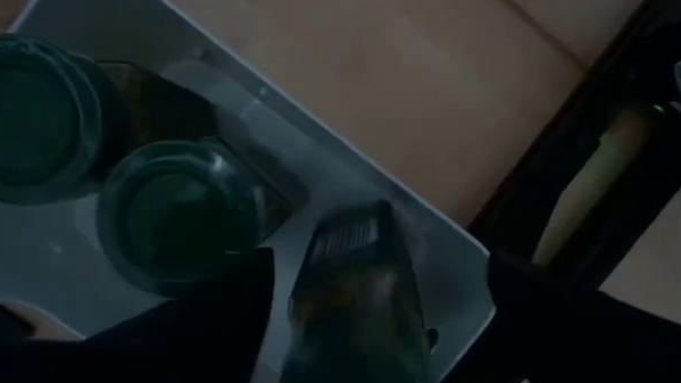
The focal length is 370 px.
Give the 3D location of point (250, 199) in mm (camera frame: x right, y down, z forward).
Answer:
(-30, 3, 124)

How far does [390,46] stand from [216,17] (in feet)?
0.32

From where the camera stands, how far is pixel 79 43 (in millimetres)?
141

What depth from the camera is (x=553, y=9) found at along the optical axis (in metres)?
0.20

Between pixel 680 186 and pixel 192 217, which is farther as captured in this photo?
pixel 680 186

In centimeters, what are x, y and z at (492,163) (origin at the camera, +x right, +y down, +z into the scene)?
(8.9, -1.7, 21.3)

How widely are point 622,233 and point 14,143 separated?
0.850 ft

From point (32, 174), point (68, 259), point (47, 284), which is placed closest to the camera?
point (32, 174)

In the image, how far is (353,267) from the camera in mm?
136

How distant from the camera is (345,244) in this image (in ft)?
0.53

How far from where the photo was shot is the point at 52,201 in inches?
4.05

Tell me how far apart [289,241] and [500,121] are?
0.462 ft

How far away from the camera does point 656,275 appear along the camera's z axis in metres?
0.21

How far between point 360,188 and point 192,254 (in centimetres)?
11.0

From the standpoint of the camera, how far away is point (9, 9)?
0.666ft

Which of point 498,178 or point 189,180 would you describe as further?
point 498,178

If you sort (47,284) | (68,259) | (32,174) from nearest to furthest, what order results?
1. (32,174)
2. (47,284)
3. (68,259)

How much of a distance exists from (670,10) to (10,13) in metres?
0.33

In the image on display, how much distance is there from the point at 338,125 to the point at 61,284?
157mm

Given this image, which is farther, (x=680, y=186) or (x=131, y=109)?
(x=680, y=186)

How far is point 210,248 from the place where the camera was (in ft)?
0.40

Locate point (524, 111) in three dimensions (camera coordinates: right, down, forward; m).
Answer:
(0.107, -0.046, 0.210)

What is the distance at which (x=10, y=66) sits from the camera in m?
0.10
